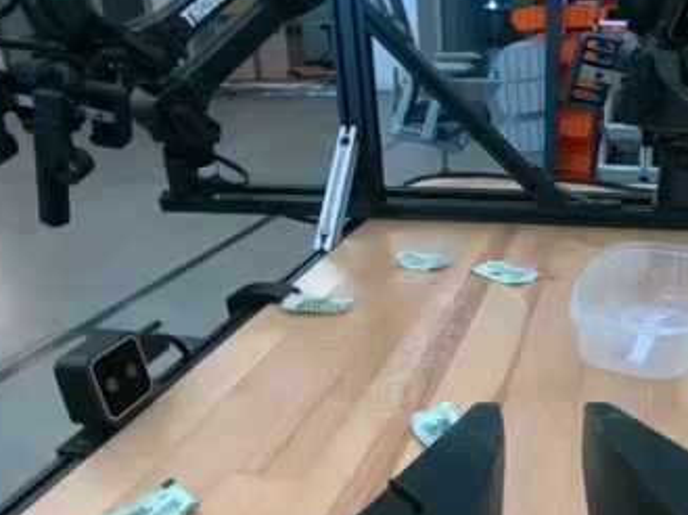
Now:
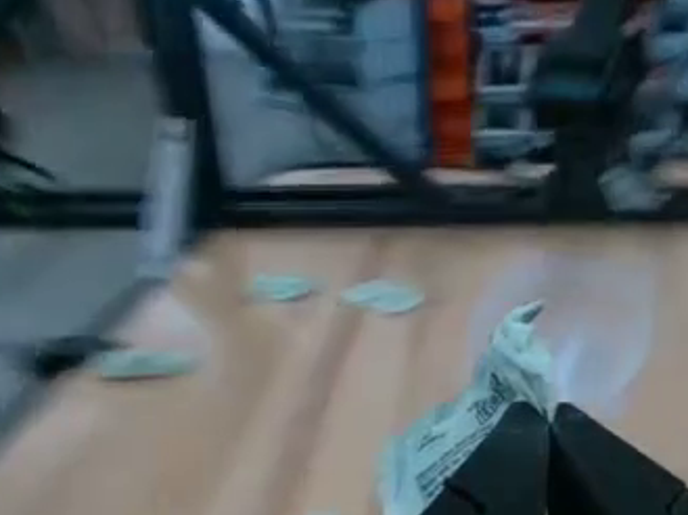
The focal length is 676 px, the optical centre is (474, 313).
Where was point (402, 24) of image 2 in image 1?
[535, 66]
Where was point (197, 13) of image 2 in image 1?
[374, 43]
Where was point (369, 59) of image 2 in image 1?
[503, 98]
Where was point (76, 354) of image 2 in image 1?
[266, 294]
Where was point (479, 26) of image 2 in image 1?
[607, 67]
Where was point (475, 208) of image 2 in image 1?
[590, 209]
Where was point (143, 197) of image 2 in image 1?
[317, 189]
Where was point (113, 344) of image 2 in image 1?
[293, 289]
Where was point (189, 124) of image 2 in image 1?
[359, 133]
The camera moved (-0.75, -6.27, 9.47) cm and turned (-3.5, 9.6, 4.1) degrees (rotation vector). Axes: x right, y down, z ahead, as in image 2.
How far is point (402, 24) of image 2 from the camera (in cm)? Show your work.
In image 1: (535, 66)
Lens distortion: small
Corrected for the turn = (535, 66) rotated by (3.5, -9.6, -4.1) degrees = (402, 18)
Disparity in y = 18 - 24 = -6 px, too small to triangulate
Estimated depth ≈ 244.1 cm
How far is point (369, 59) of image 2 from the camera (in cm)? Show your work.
In image 1: (503, 98)
Lens distortion: small
Corrected for the turn = (503, 98) rotated by (3.5, -9.6, -4.1) degrees = (371, 52)
Disparity in y = 52 - 59 = -7 px, too small to triangulate
Estimated depth ≈ 262.4 cm
